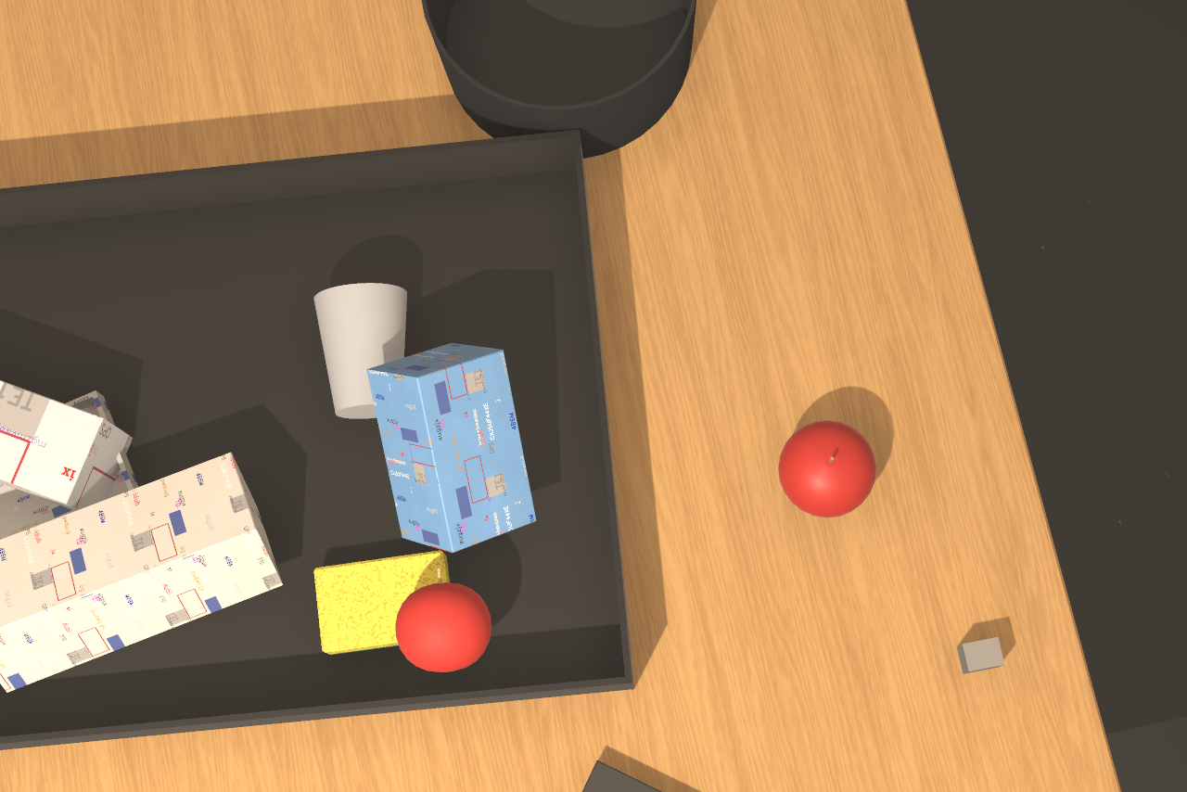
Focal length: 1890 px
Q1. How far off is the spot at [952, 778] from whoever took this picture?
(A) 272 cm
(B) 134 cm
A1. (B) 134 cm

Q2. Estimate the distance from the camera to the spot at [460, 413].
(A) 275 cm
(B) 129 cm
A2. (B) 129 cm

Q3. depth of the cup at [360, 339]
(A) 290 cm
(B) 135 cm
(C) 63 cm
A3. (B) 135 cm

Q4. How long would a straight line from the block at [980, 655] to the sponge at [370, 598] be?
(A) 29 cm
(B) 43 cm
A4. (B) 43 cm

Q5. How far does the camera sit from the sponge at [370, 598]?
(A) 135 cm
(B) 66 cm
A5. (A) 135 cm

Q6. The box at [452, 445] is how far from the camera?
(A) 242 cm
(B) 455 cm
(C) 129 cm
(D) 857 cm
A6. (C) 129 cm

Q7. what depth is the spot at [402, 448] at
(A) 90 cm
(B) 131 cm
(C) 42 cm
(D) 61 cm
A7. (B) 131 cm

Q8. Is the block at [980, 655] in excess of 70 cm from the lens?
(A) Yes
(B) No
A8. (A) Yes

